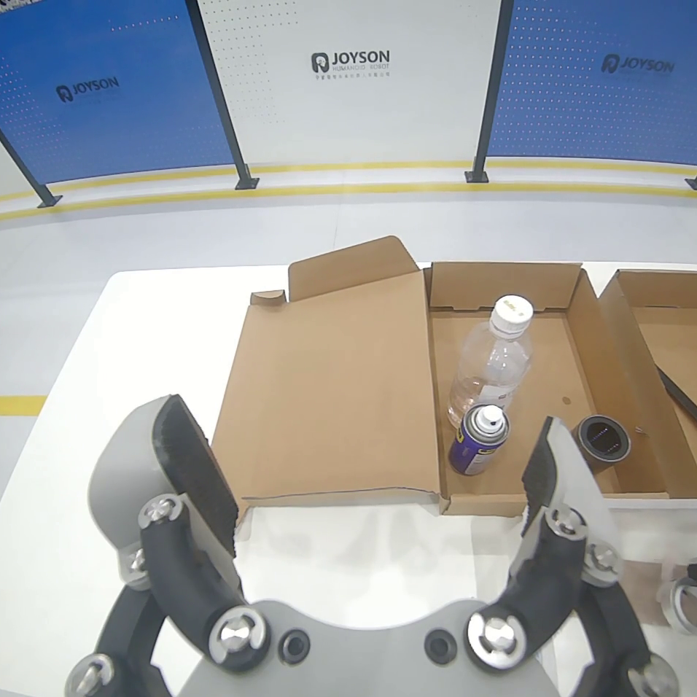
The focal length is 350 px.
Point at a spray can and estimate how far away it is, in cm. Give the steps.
Location: (482, 431)
Edge pixels: (458, 428), (496, 449)
Span in the image = sqrt((496 - 458)**2 + (449 - 428)**2) = 43 px
Physical span ~ 3.9 cm
Depth = focal length * physical span / span in the image = 350 * 3.9 / 43 = 31.7 cm
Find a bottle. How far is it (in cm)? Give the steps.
Location: (495, 359)
Edge pixels: (461, 355), (525, 372)
Span in the image = sqrt((525 - 461)**2 + (372 - 355)**2) = 66 px
Physical span ~ 5.9 cm
Depth = focal length * physical span / span in the image = 350 * 5.9 / 66 = 31.3 cm
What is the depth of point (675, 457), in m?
0.350
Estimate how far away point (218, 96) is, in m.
1.841
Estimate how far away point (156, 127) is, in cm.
198.3
